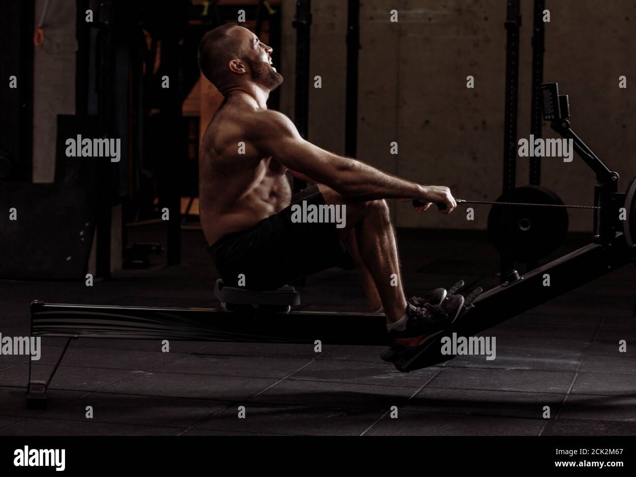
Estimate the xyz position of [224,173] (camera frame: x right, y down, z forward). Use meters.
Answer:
(-0.35, -0.24, 3.51)

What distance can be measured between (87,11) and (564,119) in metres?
4.41

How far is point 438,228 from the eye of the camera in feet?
40.6

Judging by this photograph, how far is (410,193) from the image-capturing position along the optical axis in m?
3.34

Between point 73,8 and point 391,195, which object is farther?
point 73,8

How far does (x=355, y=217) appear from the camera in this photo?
3404 mm

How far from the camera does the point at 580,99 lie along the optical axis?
465 inches

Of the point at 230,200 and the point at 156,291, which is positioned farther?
the point at 156,291

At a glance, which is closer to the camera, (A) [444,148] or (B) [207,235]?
(B) [207,235]

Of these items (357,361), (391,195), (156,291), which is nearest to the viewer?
(391,195)

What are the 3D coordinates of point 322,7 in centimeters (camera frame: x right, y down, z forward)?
(6, -307, 1246)

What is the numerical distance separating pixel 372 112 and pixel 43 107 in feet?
18.2

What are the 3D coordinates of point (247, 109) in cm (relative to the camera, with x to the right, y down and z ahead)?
(-27, -48, 350)

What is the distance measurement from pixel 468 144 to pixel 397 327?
29.6 ft

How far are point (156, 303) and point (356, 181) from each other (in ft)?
10.7

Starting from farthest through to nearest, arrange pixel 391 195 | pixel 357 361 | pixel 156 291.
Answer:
pixel 156 291 > pixel 357 361 > pixel 391 195

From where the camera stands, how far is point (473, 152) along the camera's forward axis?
12.2m

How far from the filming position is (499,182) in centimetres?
1216

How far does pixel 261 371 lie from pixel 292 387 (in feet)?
1.24

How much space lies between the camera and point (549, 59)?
1186 cm

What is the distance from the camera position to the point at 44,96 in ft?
25.6

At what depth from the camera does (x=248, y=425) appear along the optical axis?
127 inches

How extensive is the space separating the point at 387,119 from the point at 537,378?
8644mm
